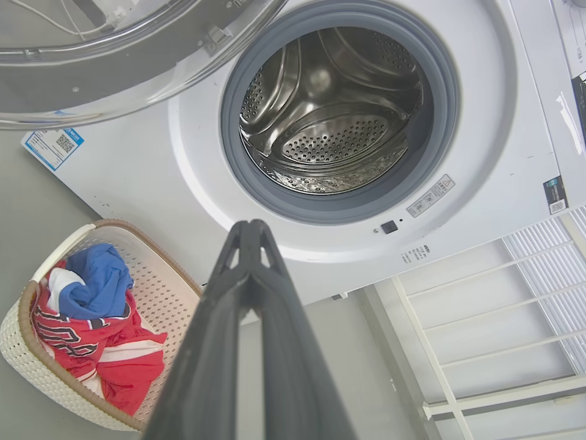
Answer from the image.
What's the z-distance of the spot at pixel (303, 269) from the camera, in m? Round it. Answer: around 0.61 m
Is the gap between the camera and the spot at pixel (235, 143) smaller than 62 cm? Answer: yes
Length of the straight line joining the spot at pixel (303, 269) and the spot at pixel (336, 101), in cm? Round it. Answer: around 46 cm
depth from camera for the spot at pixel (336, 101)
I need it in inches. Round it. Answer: around 32 in
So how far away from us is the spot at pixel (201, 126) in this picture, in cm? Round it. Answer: around 46 cm
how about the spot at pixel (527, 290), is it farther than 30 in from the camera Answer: yes
